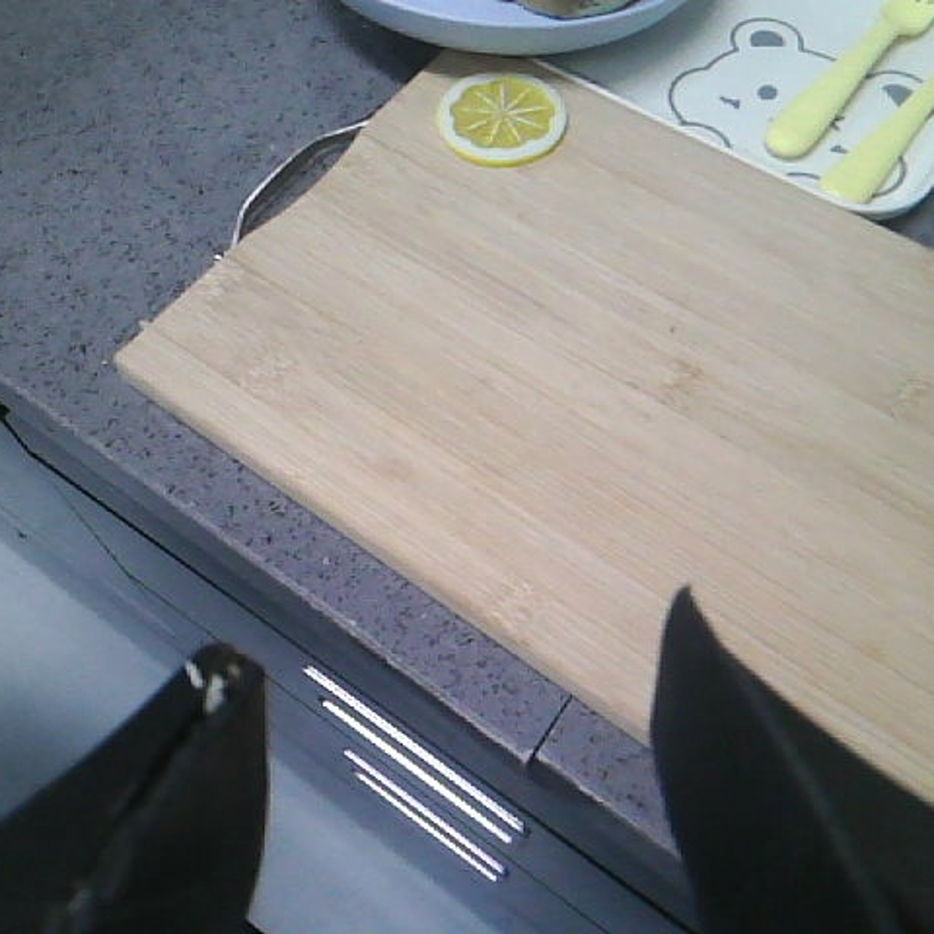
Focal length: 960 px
Input: Please compute the straight-line distance between the yellow lemon located at (499, 117) and the plate located at (502, 34). Measure in inches. Format: JSON
Output: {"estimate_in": 1.4}
Input: Is the yellow lemon small enough across to fit a 5 inches opening? Format: JSON
Output: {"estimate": true}
Input: Give me the depth of the yellow lemon. Measure in inches. Format: JSON
Output: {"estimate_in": 17.1}
Input: How far away from the viewer does the plate located at (502, 34) sit? Measure in inches. Format: JSON
Output: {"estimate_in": 16.9}
